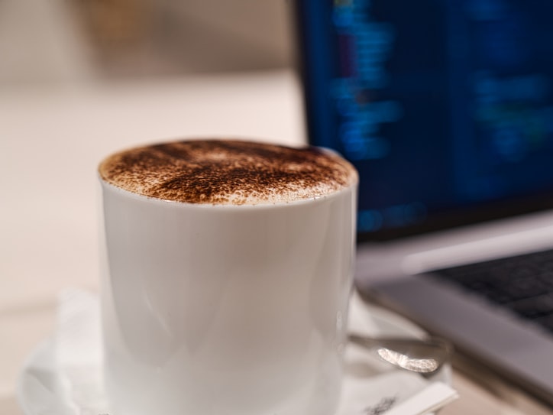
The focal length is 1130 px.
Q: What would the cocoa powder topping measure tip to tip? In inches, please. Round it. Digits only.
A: 3
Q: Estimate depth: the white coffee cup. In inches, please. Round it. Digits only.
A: 14
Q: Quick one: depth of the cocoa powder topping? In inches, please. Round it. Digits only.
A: 14
